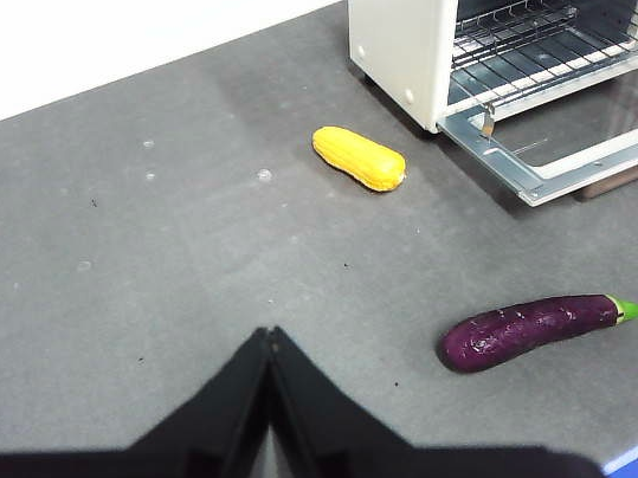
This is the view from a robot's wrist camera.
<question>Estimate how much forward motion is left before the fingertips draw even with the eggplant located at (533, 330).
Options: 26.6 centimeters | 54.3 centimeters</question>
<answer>26.6 centimeters</answer>
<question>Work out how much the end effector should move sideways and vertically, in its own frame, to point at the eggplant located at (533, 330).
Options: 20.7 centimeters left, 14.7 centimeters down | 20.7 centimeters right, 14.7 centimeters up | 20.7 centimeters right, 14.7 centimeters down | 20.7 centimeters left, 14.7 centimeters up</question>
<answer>20.7 centimeters right, 14.7 centimeters down</answer>
